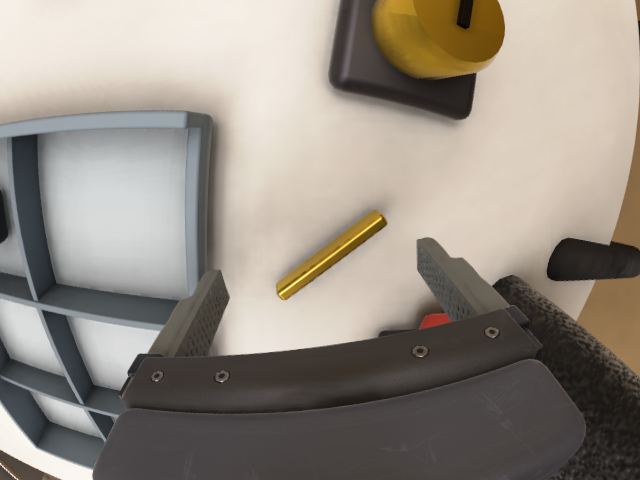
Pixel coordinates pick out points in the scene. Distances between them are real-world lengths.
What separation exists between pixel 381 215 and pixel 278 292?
0.086 metres

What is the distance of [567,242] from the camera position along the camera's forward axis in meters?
0.247

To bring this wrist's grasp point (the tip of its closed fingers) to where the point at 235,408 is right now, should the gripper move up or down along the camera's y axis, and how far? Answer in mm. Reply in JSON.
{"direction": "down", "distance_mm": 21}

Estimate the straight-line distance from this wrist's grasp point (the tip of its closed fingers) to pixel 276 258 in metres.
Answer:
0.051

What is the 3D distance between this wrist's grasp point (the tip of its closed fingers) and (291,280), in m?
0.040

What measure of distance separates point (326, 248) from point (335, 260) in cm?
1.1

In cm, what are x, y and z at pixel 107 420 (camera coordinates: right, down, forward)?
(-23.3, 19.8, 22.1)

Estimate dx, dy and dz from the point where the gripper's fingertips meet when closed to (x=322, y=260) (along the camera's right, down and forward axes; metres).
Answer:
(0.002, -0.004, 0.029)

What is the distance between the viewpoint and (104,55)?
0.129 metres

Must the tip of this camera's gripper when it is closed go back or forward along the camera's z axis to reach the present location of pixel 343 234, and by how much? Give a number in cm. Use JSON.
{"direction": "forward", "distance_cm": 3.6}

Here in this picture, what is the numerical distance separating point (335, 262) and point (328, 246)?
0.042 ft

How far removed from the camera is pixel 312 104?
0.168 meters

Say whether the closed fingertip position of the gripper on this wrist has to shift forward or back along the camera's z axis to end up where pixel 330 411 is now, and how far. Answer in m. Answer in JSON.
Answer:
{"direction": "back", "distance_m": 0.108}

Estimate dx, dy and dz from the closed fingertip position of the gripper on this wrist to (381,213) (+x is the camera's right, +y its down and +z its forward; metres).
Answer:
(0.041, -0.034, 0.028)

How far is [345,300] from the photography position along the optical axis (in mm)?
226

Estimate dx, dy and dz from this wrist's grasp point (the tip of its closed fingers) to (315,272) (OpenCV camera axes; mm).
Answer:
(-3, 5, 31)

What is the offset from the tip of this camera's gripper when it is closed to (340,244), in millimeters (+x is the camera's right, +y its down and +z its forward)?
(13, -14, 29)

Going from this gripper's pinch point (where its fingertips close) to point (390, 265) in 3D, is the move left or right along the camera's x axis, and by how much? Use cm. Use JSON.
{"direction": "right", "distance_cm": 5.4}

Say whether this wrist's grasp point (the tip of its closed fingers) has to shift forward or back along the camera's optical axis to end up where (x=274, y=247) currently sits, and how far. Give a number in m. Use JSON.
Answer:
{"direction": "forward", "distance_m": 0.037}

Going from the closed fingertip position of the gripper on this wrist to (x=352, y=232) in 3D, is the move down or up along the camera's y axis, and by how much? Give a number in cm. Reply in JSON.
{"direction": "up", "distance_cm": 2.2}
